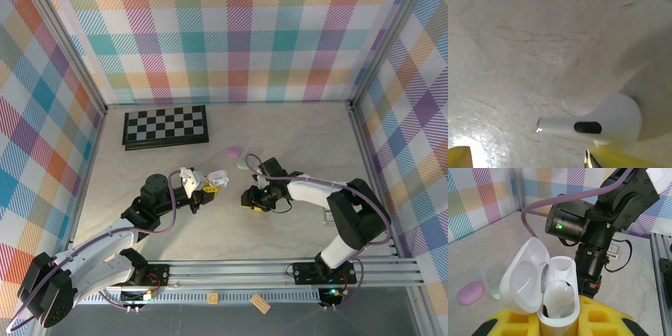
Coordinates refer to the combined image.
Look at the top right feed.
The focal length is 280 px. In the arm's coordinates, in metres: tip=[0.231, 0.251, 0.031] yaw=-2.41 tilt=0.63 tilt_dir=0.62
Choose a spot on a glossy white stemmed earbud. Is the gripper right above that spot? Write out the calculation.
Glossy white stemmed earbud: pixel (612, 121)
Where the gripper would land: (556, 132)
Offset right in the image: about 0.021 m
Offset up in the image: about 0.016 m
Image right, in the arm's axes = (cos(yaw), sin(yaw)) = (cos(-2.41), sin(-2.41)) = (-0.744, -0.668)
Image up, in the arm's axes = (-sin(yaw), cos(yaw)) = (0.668, -0.744)
Move = offset right * image right + offset up * image up = 0.021 * (-0.744, -0.668) + 0.016 * (0.668, -0.744) = (-0.005, -0.026) m
New position = tip + move = (0.231, 0.251) + (-0.005, -0.026) = (0.226, 0.225) m
Length of the move = sqrt((-0.005)^2 + (-0.026)^2) = 0.026 m
Lined up (within 0.02 m)? 0.026 >= 0.02, so no
